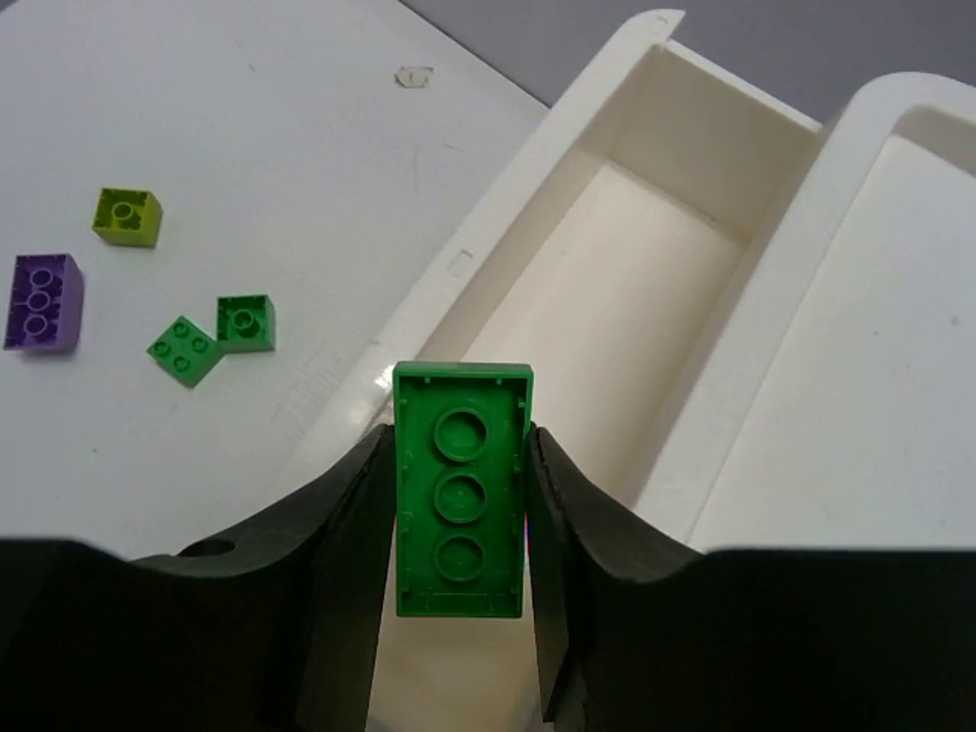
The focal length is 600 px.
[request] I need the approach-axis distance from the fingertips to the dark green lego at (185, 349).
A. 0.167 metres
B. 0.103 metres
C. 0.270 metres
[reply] A. 0.167 metres
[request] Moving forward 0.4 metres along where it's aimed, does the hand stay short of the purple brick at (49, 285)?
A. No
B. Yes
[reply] A. No
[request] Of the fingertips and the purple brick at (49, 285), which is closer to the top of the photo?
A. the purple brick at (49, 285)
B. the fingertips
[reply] A. the purple brick at (49, 285)
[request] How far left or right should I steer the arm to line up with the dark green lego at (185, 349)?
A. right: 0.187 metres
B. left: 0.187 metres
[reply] B. left: 0.187 metres
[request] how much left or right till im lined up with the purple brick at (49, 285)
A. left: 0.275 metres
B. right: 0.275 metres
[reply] A. left: 0.275 metres
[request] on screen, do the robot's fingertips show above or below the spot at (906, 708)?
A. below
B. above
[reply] B. above
